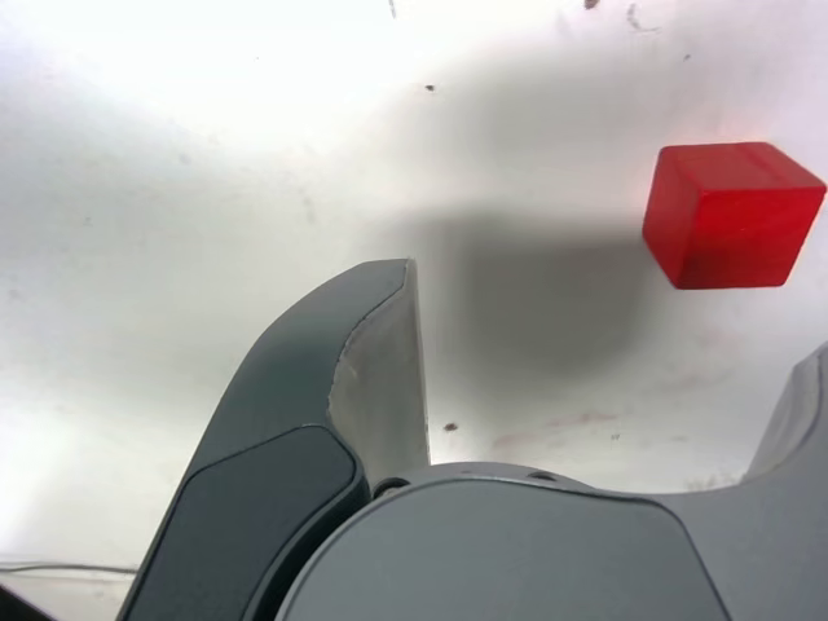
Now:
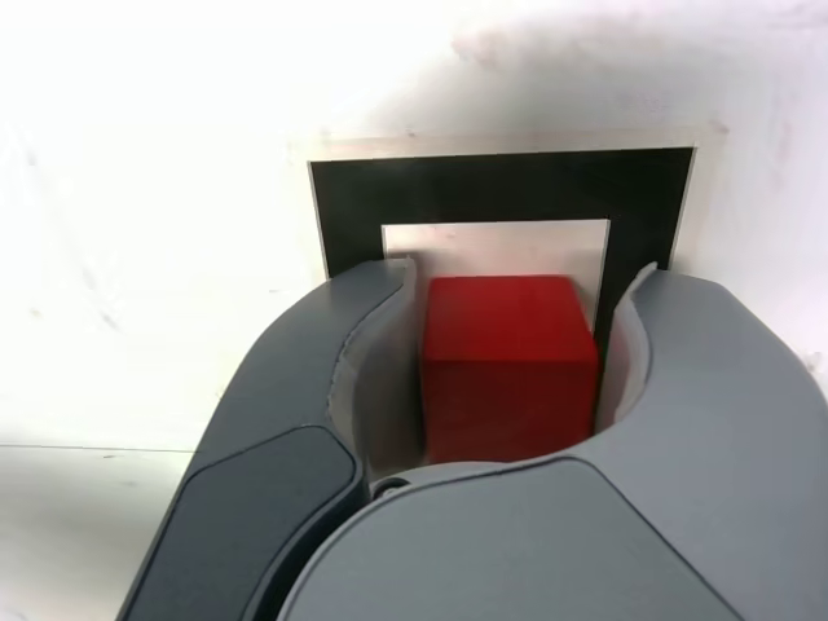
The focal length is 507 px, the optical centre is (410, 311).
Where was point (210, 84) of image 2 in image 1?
out of view
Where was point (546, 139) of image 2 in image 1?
out of view
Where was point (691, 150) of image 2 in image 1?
out of view
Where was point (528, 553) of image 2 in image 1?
moved
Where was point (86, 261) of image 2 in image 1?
out of view
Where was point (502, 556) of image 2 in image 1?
moved
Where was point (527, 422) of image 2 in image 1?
out of view
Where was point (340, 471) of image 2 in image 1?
on the gripper
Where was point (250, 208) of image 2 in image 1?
out of view
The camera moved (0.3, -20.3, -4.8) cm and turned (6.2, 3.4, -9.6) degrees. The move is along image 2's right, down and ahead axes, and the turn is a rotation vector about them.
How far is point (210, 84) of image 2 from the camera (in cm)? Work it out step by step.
Same point in image 1: out of view, so can't triangulate
Depth ≈ 12.6 cm
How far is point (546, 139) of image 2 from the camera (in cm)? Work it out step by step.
Same point in image 1: out of view, so can't triangulate
Depth ≈ 12.6 cm
